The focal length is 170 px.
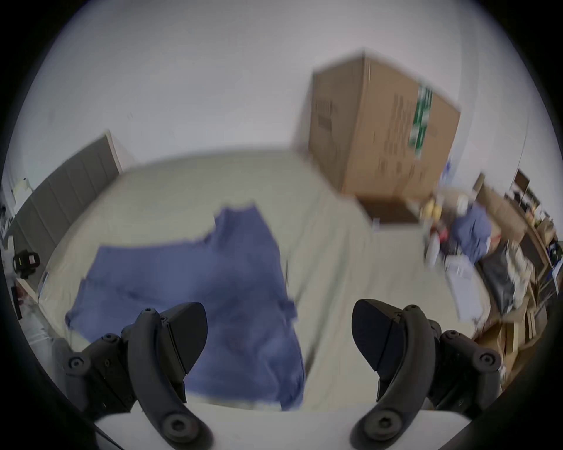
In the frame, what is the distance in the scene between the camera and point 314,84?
66.3cm

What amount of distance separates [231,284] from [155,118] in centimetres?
115.7

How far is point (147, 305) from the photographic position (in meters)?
0.225

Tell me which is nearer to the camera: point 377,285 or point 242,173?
point 377,285

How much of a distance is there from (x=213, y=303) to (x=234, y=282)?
0.064 m

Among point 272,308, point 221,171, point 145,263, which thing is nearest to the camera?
point 272,308

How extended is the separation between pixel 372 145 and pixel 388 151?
75 millimetres

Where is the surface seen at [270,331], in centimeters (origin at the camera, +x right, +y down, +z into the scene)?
(-2.0, 19.2, 26.4)

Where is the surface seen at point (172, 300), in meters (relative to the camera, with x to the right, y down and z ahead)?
(-0.229, 0.158, 0.281)

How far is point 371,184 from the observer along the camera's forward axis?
565 mm

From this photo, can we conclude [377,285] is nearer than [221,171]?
Yes

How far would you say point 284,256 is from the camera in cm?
39.2

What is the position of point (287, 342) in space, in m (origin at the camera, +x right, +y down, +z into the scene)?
(0.010, 0.207, 0.250)

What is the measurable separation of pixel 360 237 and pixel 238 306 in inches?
14.64

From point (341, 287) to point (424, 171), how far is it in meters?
0.638

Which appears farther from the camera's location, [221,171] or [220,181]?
[221,171]

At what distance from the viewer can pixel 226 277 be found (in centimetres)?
34.0

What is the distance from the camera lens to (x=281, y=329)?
267 mm

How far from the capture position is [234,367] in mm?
191

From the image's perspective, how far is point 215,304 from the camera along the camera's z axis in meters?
0.293

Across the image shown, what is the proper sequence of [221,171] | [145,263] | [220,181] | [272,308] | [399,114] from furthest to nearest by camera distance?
[221,171]
[220,181]
[399,114]
[145,263]
[272,308]

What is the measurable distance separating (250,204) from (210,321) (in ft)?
1.202

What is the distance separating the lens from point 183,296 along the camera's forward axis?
0.292 metres
